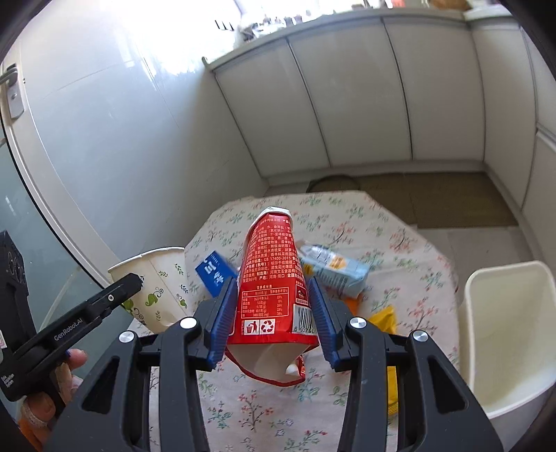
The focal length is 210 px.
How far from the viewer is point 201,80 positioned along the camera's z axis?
2.451 feet

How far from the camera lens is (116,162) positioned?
484mm

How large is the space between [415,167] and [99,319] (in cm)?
109.8

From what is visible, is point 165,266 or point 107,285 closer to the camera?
point 165,266

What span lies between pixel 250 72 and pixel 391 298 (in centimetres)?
96.8

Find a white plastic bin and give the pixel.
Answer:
[504,334]

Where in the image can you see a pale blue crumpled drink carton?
(334, 271)

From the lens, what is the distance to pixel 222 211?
61.8 centimetres

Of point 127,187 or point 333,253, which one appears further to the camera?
point 127,187

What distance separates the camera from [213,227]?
56.8 centimetres

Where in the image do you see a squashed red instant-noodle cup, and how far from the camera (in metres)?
(271, 278), 0.105 metres

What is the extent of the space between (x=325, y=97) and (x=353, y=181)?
1.354 feet

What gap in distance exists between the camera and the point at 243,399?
214 millimetres

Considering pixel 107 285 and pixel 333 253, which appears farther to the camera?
pixel 107 285

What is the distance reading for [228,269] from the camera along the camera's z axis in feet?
1.18

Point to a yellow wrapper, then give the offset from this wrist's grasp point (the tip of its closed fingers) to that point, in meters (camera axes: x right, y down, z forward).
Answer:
(384, 318), offset (0.132, 0.070, 0.087)

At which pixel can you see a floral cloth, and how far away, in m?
[400,243], 0.320 m

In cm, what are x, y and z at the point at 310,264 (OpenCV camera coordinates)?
(4.9, 4.6, 27.9)

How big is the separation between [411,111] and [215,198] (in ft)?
2.96

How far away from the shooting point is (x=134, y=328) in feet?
1.24

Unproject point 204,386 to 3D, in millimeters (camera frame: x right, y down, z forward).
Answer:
(-102, 231, 241)

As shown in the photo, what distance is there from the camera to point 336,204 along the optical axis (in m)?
0.44
